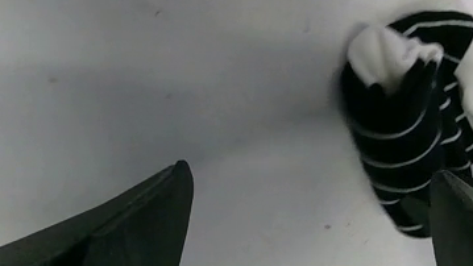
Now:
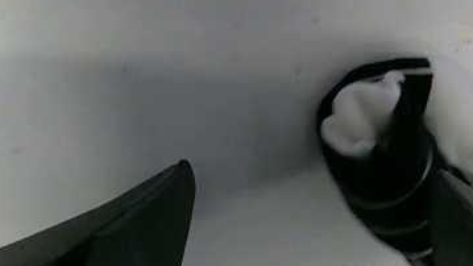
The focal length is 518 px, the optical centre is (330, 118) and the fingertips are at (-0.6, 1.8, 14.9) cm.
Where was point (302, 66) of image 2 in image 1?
[314, 24]
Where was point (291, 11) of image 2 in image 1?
out of view
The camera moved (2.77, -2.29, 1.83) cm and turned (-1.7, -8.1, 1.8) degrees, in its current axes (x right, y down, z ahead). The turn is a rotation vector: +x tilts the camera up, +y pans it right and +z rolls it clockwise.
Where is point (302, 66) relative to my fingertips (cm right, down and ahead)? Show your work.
Match in image 1: (314, 24)
Lens distortion: small
Without the rotation = (314, 24) rotated by (1.7, 8.1, -1.8) degrees = (384, 7)
Disparity in x = 384 - 302 = 82 px
Pixels from centre = 384 - 330 = 54 px
Depth = (focal length * move right - pixels from centre * move ahead) / disparity = (518 * 2.77 - 54 * 1.83) / 82 = (1434.86 - 98.82) / 82 = 1336.04 / 82 = 16.3 cm
Right of the camera = (x - centre x) * depth / focal length = (302 - 330) * 16.3 / 518 = -0.9 cm
Down from the camera = (y - centre y) * depth / focal length = (66 - 118) * 16.3 / 518 = -1.6 cm
From the fingertips = (right, down, depth) - fingertips = (-0.9, -1.6, 16.3) - (-0.6, 1.8, 14.9) = (-0.3, -3.4, 1.4) cm
Between the fingers? no
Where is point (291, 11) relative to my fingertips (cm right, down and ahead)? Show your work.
Match in image 1: out of view, so can't triangulate
Depth: about 16.0 cm
Right of the camera = (x - centre x) * depth / focal length = (291 - 330) * 16.0 / 518 = -1.2 cm
Down from the camera = (y - centre y) * depth / focal length = (11 - 118) * 16.0 / 518 = -3.3 cm
From the fingertips = (right, down, depth) - fingertips = (-1.2, -3.3, 16.0) - (-0.6, 1.8, 14.9) = (-0.6, -5.1, 1.1) cm
Between the fingers? no
